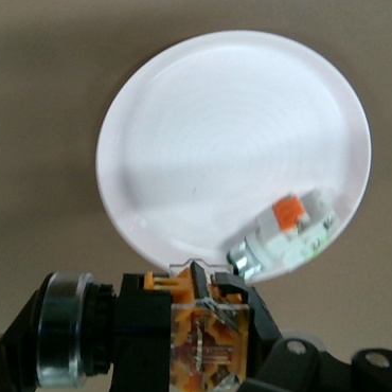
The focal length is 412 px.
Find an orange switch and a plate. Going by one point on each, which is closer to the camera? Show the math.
Orange switch: pixel (185, 342), depth ≈ 12.5 cm
Plate: pixel (224, 141), depth ≈ 28.8 cm
Compare the depths: 12.5 < 28.8
Answer: orange switch
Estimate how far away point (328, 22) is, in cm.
26.0
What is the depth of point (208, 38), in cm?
25.8
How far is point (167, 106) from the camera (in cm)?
27.9
